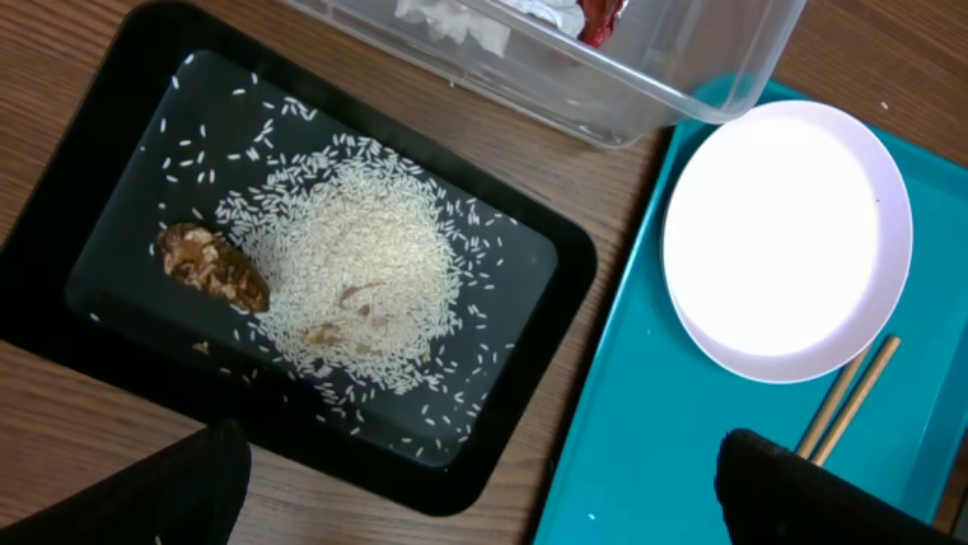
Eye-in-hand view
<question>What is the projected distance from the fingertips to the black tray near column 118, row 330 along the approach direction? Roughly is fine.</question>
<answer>approx. 16 centimetres</answer>
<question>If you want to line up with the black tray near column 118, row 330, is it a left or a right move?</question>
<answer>left</answer>
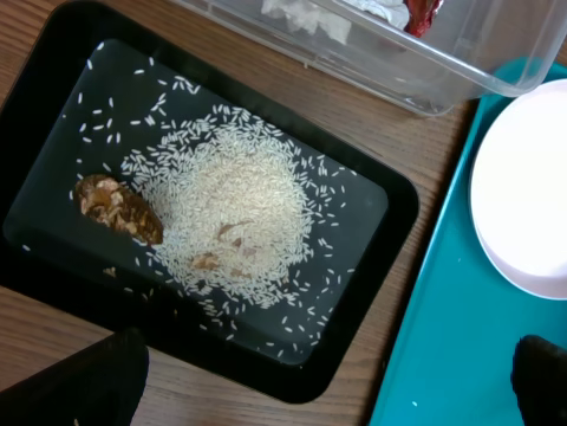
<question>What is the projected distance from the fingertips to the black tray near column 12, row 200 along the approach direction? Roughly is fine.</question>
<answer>approx. 17 centimetres</answer>
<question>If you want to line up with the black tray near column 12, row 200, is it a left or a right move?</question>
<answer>left</answer>
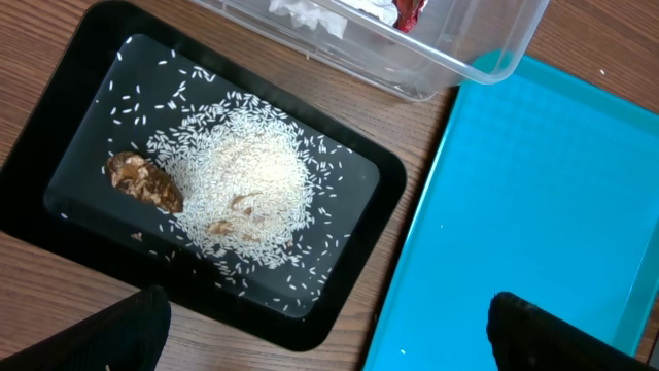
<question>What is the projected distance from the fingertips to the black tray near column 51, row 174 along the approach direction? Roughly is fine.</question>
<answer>approx. 17 centimetres</answer>
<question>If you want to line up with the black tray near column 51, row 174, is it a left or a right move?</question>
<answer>left</answer>
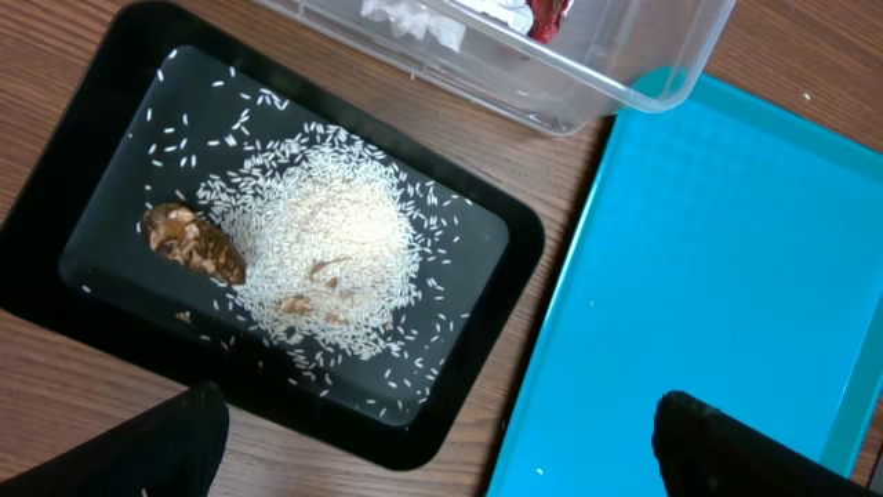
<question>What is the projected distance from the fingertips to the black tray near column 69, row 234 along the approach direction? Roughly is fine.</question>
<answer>approx. 17 centimetres</answer>
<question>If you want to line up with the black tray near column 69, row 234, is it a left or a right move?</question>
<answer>left</answer>
